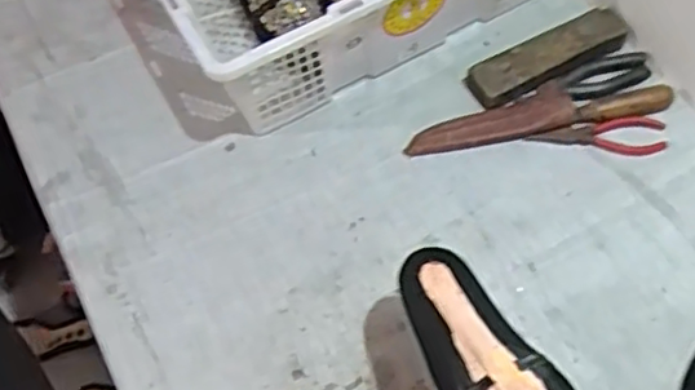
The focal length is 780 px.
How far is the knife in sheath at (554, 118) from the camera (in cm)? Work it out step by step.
Edges: (418, 133), (674, 95)
Physical span ≈ 29.4 cm
Apparent span = √((674 - 418)² + (133 - 95)²) = 259 px
Distance from the camera = focal length · physical span / apparent span = 780 · 29.4 / 259 = 88.5 cm
